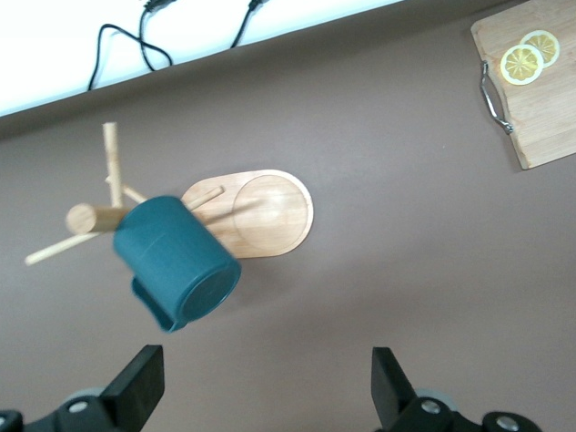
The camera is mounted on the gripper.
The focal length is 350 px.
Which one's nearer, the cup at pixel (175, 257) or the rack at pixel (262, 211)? cup
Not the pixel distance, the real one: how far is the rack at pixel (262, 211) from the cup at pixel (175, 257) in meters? 0.258
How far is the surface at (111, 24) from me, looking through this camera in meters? 0.572
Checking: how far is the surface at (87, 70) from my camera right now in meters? 0.577
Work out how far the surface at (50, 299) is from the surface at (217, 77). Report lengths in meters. 0.463
